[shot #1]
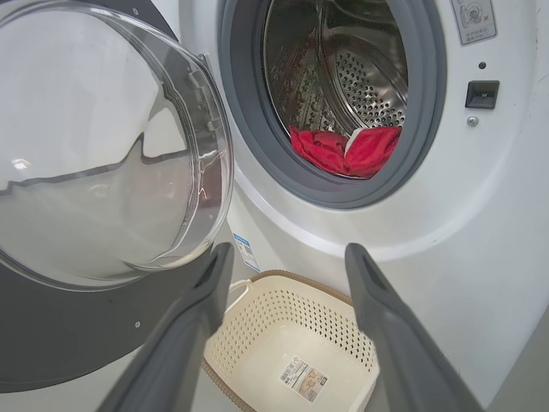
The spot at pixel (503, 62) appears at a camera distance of 19.2 centimetres.
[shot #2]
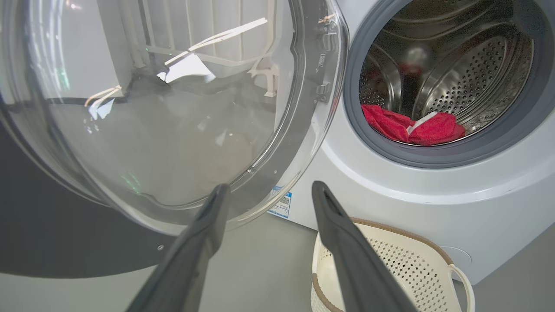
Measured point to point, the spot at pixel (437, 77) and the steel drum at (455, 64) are 5.0 centimetres apart.
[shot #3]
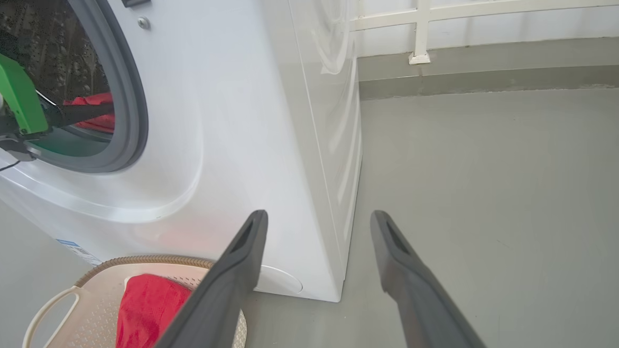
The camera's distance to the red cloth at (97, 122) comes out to 35.4 centimetres.
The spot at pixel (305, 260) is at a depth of 31.7 centimetres.
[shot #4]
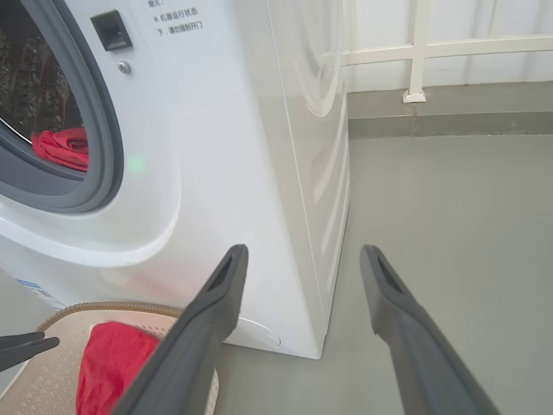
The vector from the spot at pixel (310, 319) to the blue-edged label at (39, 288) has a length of 50.5 centimetres.
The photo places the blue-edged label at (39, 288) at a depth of 51.6 centimetres.
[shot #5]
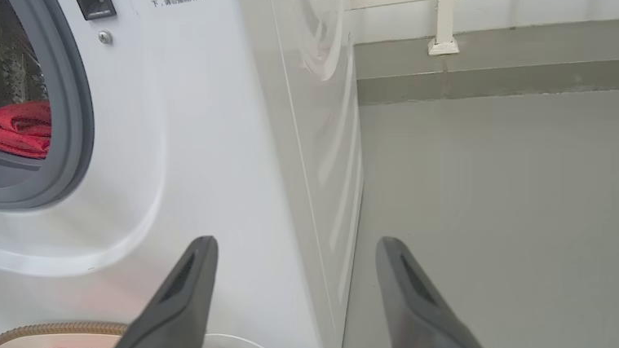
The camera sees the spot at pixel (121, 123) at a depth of 27.5 centimetres.
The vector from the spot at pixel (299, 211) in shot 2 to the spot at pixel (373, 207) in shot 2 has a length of 18.7 centimetres.
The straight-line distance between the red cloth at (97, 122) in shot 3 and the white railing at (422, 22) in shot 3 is 86.6 centimetres.
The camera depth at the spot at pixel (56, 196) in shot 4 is 33.6 centimetres.
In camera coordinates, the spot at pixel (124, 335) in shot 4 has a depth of 42.9 centimetres.
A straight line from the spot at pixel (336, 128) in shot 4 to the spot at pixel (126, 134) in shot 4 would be 28.9 centimetres long.
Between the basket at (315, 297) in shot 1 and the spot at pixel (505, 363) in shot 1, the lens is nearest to the spot at pixel (505, 363) in shot 1.
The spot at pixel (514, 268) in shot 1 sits 24.3 centimetres from the camera.
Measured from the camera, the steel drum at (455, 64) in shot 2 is 56.3 centimetres away.
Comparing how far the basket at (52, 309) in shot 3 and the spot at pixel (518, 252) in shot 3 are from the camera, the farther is the spot at pixel (518, 252) in shot 3.
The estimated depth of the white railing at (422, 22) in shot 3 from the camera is 78.3 centimetres.
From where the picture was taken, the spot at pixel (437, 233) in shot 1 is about 29.1 centimetres away.
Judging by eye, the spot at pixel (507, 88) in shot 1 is 19.8 centimetres from the camera.
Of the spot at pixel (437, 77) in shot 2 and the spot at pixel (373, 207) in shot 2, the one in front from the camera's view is the spot at pixel (373, 207) in shot 2.
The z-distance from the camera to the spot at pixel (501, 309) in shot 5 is 50.8 centimetres.
